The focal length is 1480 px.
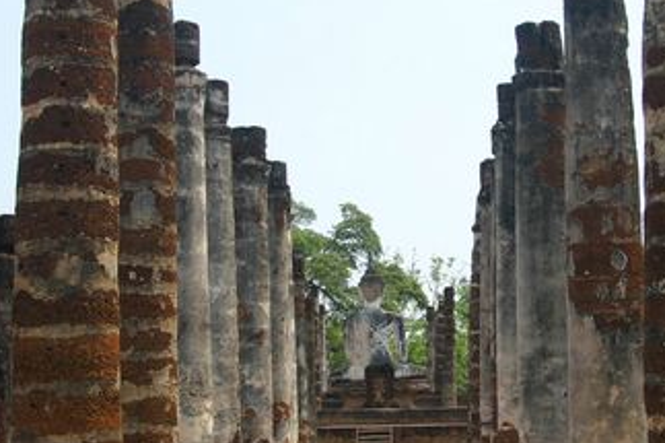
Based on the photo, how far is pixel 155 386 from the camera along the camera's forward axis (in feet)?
38.3

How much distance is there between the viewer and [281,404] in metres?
24.3

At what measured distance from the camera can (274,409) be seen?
2385cm

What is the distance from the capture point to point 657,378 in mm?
9095

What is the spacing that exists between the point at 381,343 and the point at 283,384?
24.6 meters

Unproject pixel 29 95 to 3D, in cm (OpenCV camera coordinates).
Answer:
(-199, -82, 981)

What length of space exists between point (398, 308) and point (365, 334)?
1895 centimetres

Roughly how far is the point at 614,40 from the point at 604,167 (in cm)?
113

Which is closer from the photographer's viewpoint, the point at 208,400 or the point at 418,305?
the point at 208,400

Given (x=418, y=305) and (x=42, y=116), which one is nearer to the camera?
(x=42, y=116)

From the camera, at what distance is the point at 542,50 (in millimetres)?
16925

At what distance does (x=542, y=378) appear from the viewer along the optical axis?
16.6 metres

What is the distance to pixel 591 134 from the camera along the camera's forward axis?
12.7 metres

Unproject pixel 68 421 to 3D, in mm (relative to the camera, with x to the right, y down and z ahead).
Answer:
(-1627, 1235, 9185)

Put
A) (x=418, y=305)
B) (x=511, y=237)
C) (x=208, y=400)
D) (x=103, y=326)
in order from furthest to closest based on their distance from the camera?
(x=418, y=305), (x=511, y=237), (x=208, y=400), (x=103, y=326)

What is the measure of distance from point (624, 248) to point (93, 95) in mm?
4986

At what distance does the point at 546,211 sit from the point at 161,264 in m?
6.16

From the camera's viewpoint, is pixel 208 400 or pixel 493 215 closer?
pixel 208 400

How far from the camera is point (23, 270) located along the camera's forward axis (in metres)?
9.49

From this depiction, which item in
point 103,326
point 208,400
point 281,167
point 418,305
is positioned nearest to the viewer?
point 103,326

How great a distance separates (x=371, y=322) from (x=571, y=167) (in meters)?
36.4

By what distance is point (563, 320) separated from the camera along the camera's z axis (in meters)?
16.9

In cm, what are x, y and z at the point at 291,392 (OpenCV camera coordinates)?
(-70, 292, 2527)
